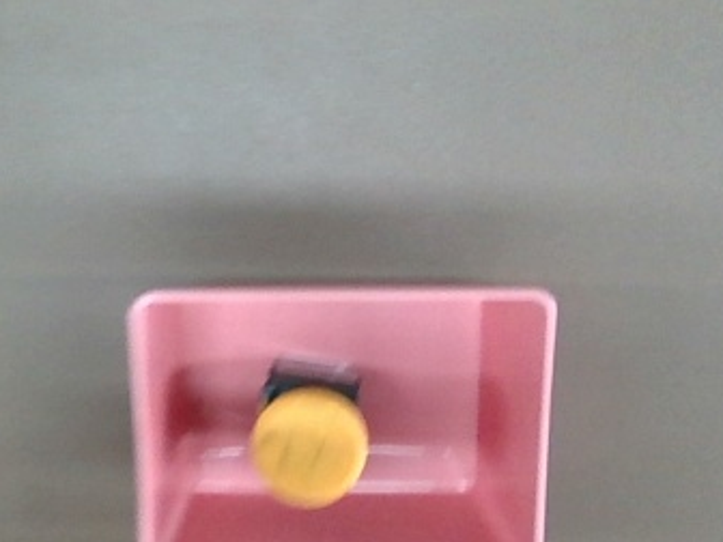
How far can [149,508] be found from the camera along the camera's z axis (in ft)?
0.93

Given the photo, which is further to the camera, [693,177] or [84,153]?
[693,177]

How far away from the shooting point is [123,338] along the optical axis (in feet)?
1.15

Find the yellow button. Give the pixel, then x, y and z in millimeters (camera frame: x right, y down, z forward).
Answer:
[310, 448], at (-17, 60, 277)

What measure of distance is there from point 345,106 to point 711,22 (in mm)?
149

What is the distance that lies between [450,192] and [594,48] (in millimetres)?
80

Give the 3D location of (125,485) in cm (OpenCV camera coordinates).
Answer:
(-10.5, 9.6, 35.8)

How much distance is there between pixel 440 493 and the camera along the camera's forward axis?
36.7 centimetres

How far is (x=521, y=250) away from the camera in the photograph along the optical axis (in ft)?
1.19

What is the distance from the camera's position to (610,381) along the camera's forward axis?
0.37m

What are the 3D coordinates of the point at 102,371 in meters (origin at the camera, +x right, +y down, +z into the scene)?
(-0.113, 0.044, 0.351)

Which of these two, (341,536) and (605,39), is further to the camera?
(605,39)

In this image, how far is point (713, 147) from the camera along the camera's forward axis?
14.33 inches

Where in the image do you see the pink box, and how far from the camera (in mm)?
(519, 416), 320 mm

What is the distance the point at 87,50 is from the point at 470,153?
16.3 cm

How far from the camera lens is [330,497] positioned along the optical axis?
0.922 feet

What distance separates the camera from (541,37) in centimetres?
35.2

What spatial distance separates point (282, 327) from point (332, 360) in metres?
0.03

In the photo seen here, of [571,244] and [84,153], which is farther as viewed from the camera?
[571,244]
